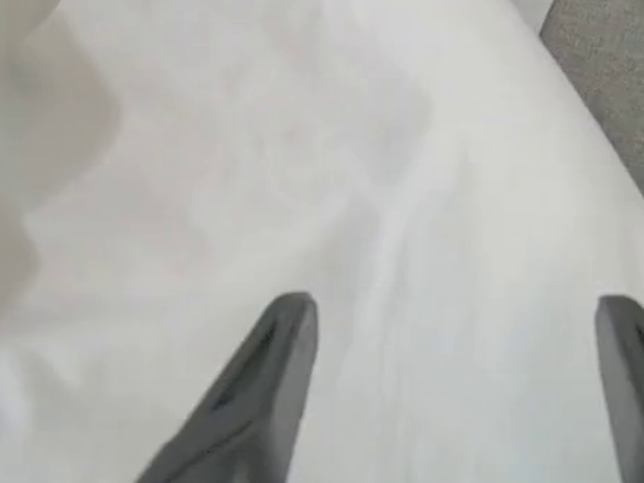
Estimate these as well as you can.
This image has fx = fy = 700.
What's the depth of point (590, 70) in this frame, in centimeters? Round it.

22 centimeters

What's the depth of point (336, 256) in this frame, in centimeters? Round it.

20 centimeters

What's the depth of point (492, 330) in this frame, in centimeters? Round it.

18 centimeters

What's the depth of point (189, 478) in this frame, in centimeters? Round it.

8 centimeters

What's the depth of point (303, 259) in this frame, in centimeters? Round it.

20 centimeters

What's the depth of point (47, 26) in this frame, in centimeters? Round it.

23 centimeters

